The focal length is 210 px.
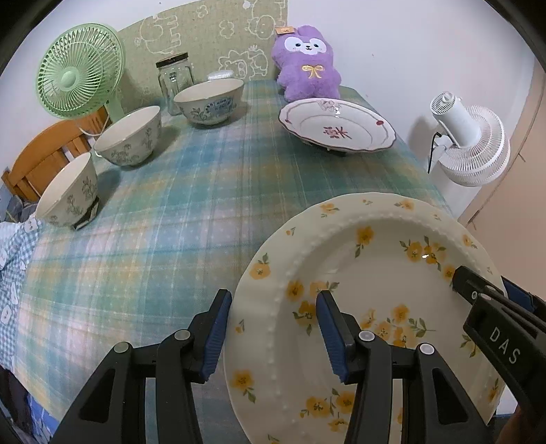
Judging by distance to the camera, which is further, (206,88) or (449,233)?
(206,88)

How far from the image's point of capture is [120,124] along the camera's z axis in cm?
27.9

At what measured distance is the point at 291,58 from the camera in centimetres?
33.9

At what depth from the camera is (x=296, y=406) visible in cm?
7.7

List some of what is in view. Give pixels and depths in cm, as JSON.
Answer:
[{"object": "yellow-flowered plate", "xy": [358, 274], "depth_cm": 13.3}]

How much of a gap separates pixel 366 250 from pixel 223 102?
0.28 m

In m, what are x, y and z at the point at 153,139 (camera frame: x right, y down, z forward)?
(-0.178, -0.128, 0.268)

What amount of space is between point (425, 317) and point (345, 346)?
0.323 feet

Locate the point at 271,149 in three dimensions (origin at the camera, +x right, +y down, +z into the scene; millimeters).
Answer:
(-2, -100, 284)

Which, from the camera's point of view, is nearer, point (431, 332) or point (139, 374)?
point (139, 374)

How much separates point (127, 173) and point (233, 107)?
0.661ft

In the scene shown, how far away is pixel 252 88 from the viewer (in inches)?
17.77

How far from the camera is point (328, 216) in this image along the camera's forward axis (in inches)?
5.39

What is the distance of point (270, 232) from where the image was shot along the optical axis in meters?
0.20

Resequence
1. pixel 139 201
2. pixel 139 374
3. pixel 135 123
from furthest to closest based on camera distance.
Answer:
pixel 135 123, pixel 139 201, pixel 139 374

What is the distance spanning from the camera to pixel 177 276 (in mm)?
176

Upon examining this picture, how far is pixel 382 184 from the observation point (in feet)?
0.78

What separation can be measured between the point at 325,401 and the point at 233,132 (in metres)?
0.35
